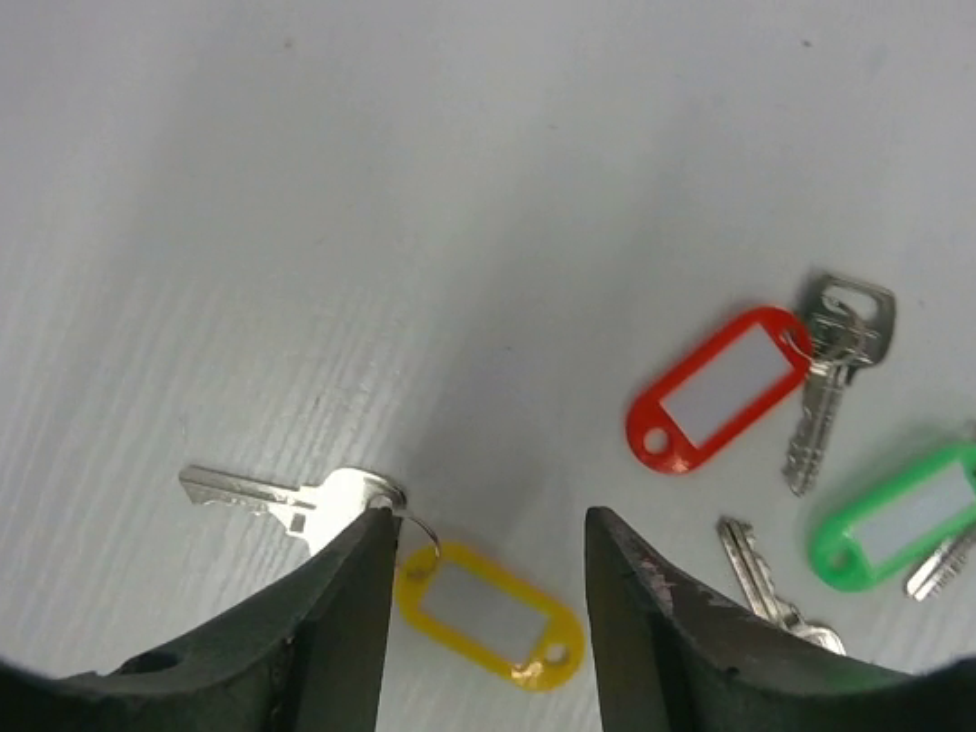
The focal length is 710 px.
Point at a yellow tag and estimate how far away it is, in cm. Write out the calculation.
Position in the image: (555, 655)
Opposite edges: (465, 657), (512, 576)
Size in the image = sqrt((512 - 465)**2 + (657 - 576)**2) = 94 px
Actual size ~ 2.2 cm
Depth = focal length * actual size / size in the image = 710 * 2.2 / 94 = 16.6 cm
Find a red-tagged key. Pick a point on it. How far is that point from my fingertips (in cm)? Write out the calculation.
Where the fingertips would meet: pixel (486, 523), depth ~ 14.9 cm
Red-tagged key: pixel (752, 362), depth ~ 16.4 cm
Forward = object depth - fingertip depth = 16.4 - 14.9 = 1.5 cm
Right of the fingertips ~ 6.2 cm
Down from the fingertips ~ -3.5 cm
Total distance = sqrt(forward**2 + right**2 + down**2) = sqrt(1.5**2 + 6.2**2 + (-3.5)**2) = 7.3 cm
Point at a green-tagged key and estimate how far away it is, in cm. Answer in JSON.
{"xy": [942, 496], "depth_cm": 16.5}
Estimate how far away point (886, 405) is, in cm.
16.7
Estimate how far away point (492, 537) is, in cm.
16.6
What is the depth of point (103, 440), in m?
0.161
